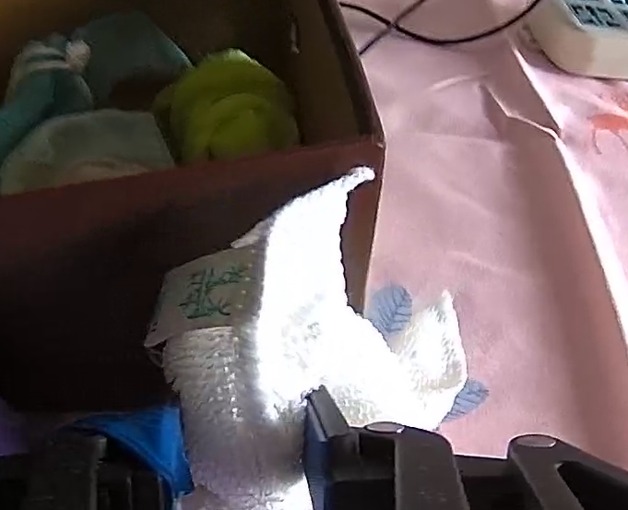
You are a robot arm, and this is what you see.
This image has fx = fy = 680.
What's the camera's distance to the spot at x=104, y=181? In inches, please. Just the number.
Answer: 5.9
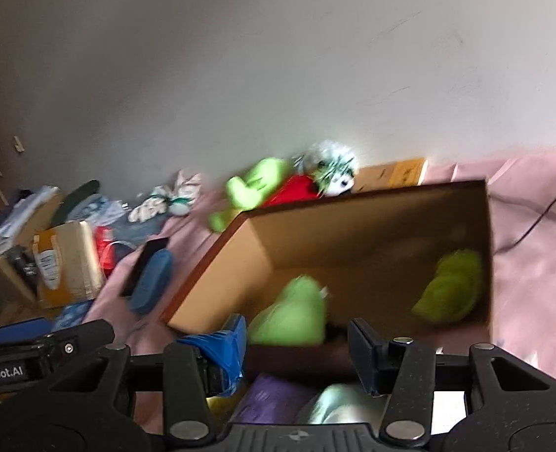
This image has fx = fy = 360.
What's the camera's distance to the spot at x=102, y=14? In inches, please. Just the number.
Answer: 29.6
